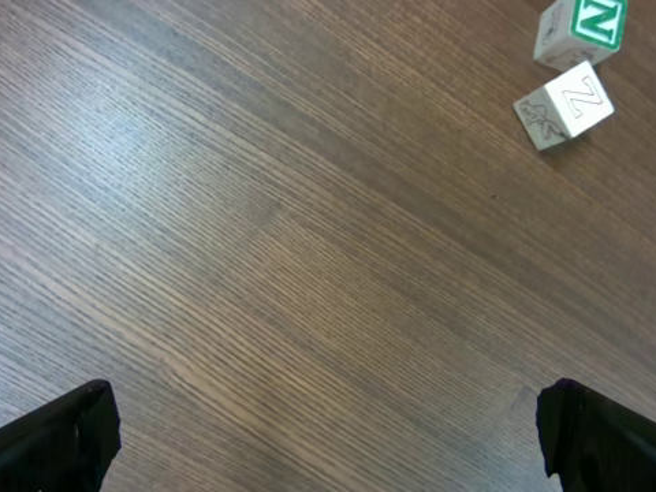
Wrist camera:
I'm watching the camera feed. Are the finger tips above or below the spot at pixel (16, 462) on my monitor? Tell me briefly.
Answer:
The finger tips appear above the spot at pixel (16, 462) in the camera image.
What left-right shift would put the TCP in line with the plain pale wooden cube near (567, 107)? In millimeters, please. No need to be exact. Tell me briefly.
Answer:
Around 118 mm to the right.
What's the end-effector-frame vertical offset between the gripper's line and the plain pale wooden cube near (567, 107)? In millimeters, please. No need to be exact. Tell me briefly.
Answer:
37 mm up in the tool frame.
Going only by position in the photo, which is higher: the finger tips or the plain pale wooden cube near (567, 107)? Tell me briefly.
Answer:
The plain pale wooden cube near (567, 107) is higher in the photo.
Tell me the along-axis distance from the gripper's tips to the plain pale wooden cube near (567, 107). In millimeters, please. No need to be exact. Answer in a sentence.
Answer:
The plain pale wooden cube near (567, 107) is 162 mm ahead.
